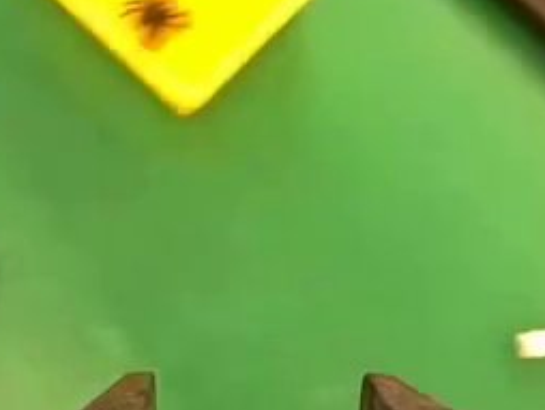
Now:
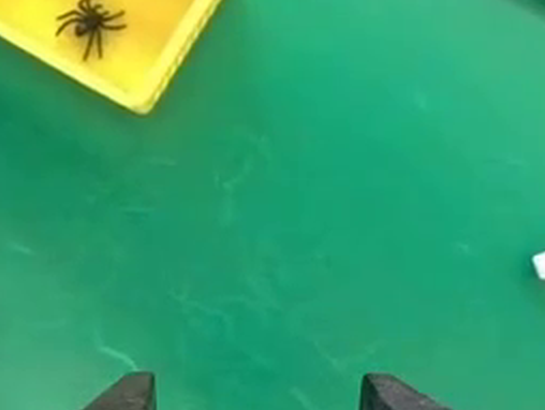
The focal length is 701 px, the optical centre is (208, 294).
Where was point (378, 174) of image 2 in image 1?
[394, 225]
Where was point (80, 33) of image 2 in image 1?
[142, 22]
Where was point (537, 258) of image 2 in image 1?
[523, 336]
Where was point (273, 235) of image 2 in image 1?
[283, 259]
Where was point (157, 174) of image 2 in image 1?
[185, 176]
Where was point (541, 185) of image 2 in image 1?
[542, 270]
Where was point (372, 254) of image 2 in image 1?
[372, 298]
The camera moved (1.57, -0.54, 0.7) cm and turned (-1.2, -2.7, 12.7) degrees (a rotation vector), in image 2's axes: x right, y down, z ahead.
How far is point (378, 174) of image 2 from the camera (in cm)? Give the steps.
Match in image 1: (394, 225)
Lens distortion: small
With the camera's turn undone = (394, 225) rotated by (1.2, 2.7, -12.7) degrees = (408, 166)
Disparity in x = 408 - 378 = 30 px
Pixels from centre = 408 - 208 = 200 px
Depth = (focal length · move right - pixels from centre · move ahead) / disparity = (701 · 1.57 - 200 · 0.7) / 30 = (1100.57 - 140) / 30 = 960.57 / 30 = 32.0 cm
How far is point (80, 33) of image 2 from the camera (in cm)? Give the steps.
Match in image 1: (142, 22)
Lens distortion: small
With the camera's turn undone = (142, 22) rotated by (1.2, 2.7, -12.7) degrees = (115, 24)
Disparity in x = 115 - 80 = 35 px
Pixels from centre = 115 - 208 = -93 px
Depth = (focal length · move right - pixels from centre · move ahead) / disparity = (701 · 1.57 - (-93) · 0.7) / 35 = (1100.57 - (-65.1)) / 35 = 1165.67 / 35 = 33.3 cm
